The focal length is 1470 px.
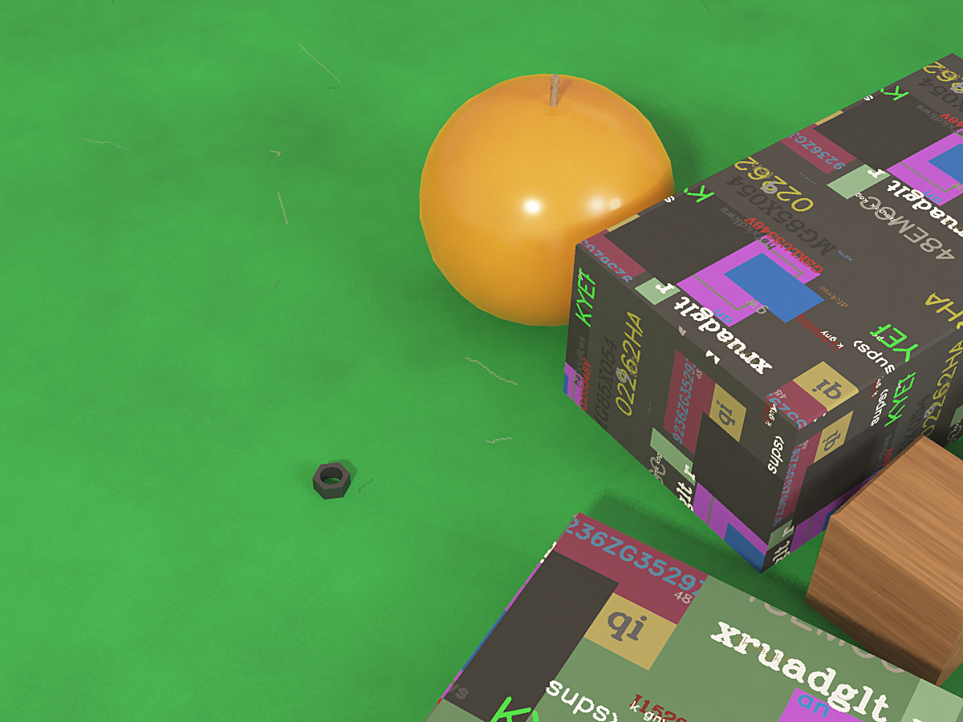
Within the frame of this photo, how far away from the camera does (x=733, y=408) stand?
0.393 metres

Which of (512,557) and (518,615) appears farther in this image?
(512,557)

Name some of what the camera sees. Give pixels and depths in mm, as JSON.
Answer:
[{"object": "box", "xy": [786, 318], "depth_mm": 401}]

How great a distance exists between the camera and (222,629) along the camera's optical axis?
0.402 metres

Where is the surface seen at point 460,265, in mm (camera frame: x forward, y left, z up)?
(452, 7, 29)

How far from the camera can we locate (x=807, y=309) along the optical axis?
40.4 centimetres

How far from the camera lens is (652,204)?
0.447 meters

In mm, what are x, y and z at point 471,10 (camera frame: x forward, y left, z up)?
(618, 4, 147)

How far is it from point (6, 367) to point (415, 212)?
15.0cm

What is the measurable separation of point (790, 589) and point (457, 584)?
0.307 ft

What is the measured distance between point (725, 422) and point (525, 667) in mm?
88

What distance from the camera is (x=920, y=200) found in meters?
0.437

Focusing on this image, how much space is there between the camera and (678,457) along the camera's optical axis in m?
0.426

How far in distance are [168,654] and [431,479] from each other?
0.093 meters

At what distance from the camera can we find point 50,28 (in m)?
0.602

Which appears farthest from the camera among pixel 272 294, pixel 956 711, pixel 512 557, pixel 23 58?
pixel 23 58

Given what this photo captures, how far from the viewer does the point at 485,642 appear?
0.370m

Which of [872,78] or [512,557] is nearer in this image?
[512,557]
